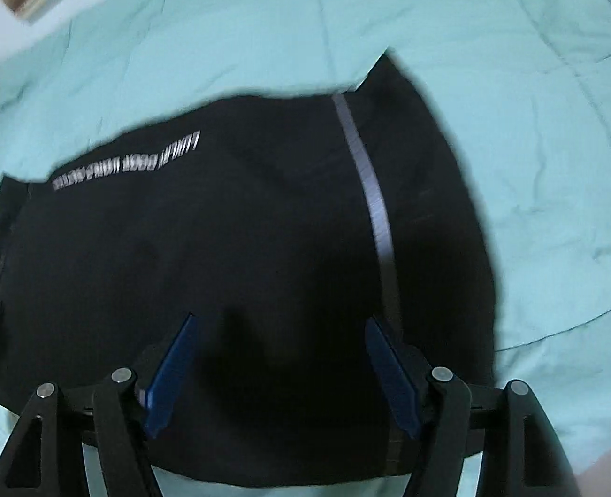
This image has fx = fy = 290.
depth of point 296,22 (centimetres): 28.9
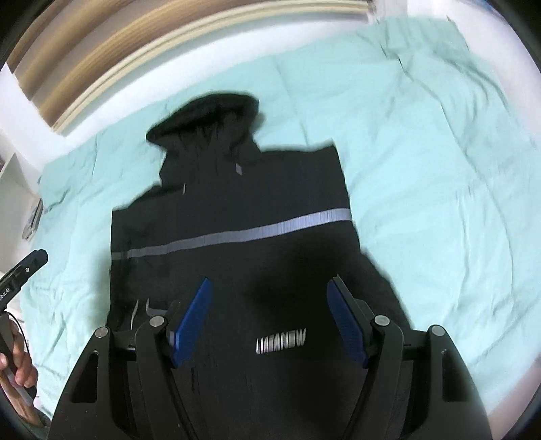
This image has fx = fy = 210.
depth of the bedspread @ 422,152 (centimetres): 32.2
